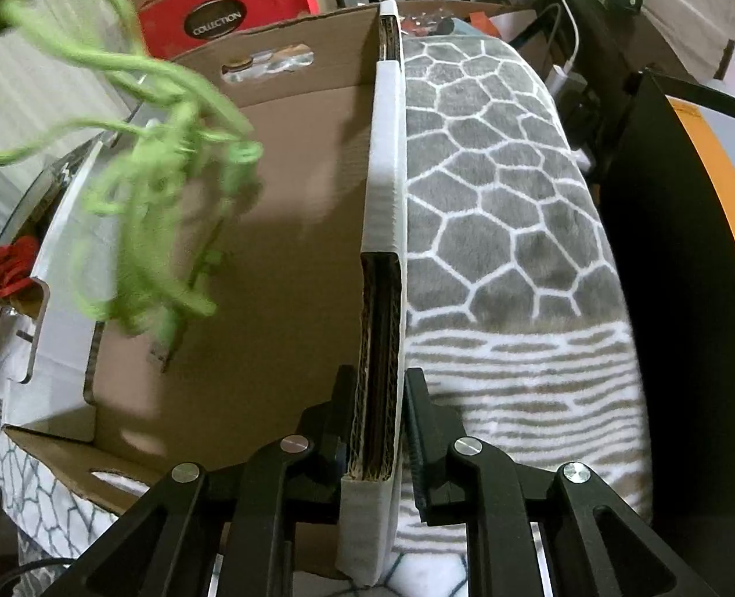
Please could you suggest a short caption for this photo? Gripper at the edge of an open cardboard box
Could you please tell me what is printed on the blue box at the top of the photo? The box is red; it says "COLLECTION".
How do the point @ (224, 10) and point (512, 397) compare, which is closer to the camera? point (512, 397)
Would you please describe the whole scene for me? A black two-fingered gripper is at the side wall of an open cardboard box, which is white outside and brown inside. A blurry bundle of bright green strands hangs over the box on the left. To the right are a grey and white patterned fabric and a large black object, with assorted items in the background.
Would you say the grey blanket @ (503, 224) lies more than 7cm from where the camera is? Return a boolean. True
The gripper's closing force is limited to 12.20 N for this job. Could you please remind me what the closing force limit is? The closing force limit is 12.20 N.
